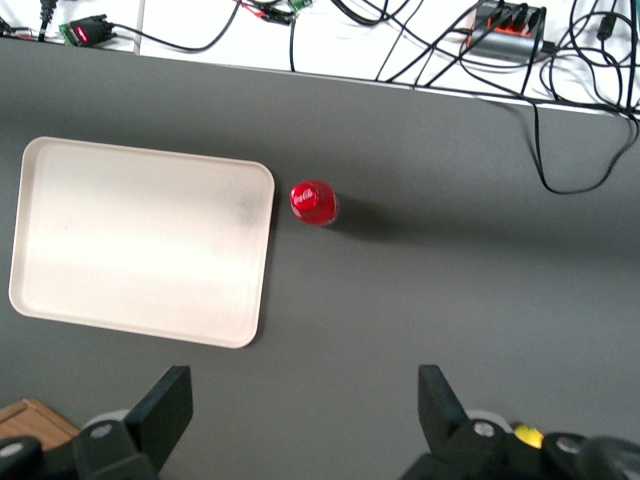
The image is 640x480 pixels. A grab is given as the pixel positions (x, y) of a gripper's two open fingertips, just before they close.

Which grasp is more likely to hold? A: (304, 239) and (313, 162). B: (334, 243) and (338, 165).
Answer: A

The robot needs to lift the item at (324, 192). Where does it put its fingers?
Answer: [[293, 225], [334, 180]]

